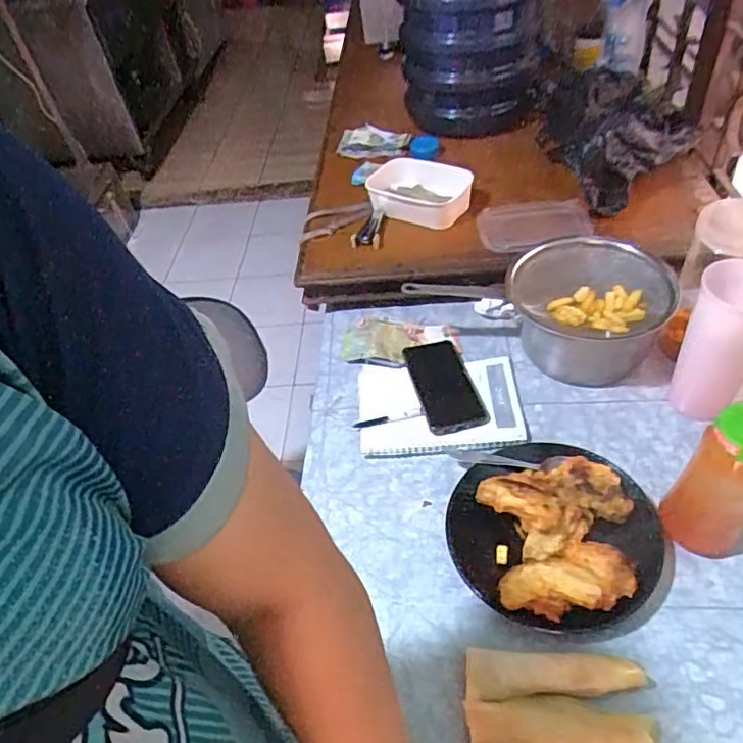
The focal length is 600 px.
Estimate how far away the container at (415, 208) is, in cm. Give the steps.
Endpoints: (365, 182), (470, 203)
Physical size ≈ 17.8 cm
Size in pixels = √((470 - 365)² + (203 - 182)²) = 107 px
Depth = focal length × physical size / size in pixels = 600 × 17.8 / 107 = 99.8 cm
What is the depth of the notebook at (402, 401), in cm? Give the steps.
Endpoints: (359, 415), (521, 403)
Physical size ≈ 21.7 cm
Size in pixels = √((521 - 359)² + (415 - 403)²) = 162 px
Depth = focal length × physical size / size in pixels = 600 × 21.7 / 162 = 80.4 cm
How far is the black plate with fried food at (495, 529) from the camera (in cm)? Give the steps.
Endpoints: (446, 541), (671, 541)
Physical size ≈ 24.0 cm
Size in pixels = 671 - 446 = 225 px
Depth = focal length × physical size / size in pixels = 600 × 24.0 / 225 = 64.0 cm
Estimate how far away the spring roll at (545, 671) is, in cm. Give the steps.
Endpoints: (464, 675), (647, 675)
Physical size ≈ 16.9 cm
Size in pixels = 647 - 464 = 183 px
Depth = focal length × physical size / size in pixels = 600 × 16.9 / 183 = 55.4 cm
